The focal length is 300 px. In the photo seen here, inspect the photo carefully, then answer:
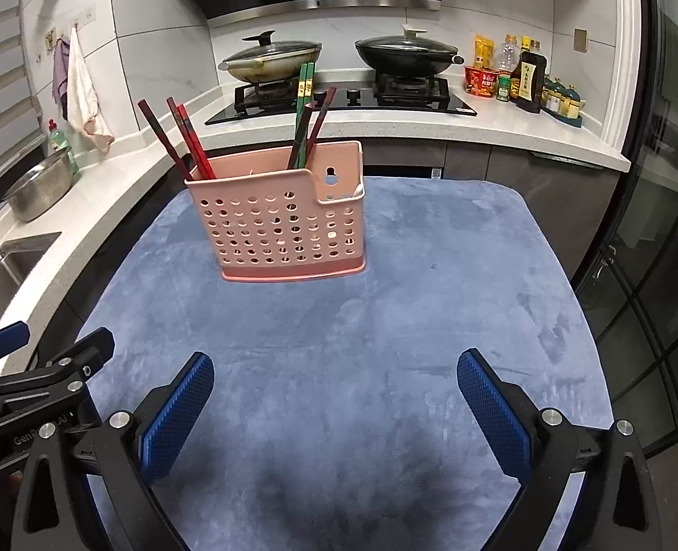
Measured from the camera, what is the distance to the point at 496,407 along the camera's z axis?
74mm

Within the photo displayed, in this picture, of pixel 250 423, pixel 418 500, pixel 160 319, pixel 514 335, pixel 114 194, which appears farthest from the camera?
pixel 114 194

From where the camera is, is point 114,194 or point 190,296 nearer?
point 190,296

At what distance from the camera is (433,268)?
1.214 feet

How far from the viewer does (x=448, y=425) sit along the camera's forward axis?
0.237 m

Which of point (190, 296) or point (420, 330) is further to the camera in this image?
point (190, 296)

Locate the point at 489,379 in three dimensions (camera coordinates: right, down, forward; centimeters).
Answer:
(4.8, 3.3, 8.3)

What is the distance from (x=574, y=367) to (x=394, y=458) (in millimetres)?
226

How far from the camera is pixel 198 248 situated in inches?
16.96

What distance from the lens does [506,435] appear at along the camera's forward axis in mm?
66

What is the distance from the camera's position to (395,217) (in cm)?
44.6

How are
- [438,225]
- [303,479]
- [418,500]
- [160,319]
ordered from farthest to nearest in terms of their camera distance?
[438,225], [160,319], [303,479], [418,500]

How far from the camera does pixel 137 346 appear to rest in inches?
12.23

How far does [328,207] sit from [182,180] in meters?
0.608

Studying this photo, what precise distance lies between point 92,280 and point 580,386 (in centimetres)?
75.2

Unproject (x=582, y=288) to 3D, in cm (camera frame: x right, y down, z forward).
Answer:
(102.4, 6.0, 97.0)

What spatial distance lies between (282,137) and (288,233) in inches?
17.90

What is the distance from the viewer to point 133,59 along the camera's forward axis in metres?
0.529

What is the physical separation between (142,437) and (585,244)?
122.1 centimetres

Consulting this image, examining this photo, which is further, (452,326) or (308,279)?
(308,279)

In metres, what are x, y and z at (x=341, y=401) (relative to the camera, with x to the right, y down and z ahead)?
(0.003, 0.117, 0.264)

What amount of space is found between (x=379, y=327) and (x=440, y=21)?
1.198 metres

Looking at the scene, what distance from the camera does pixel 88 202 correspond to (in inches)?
19.09
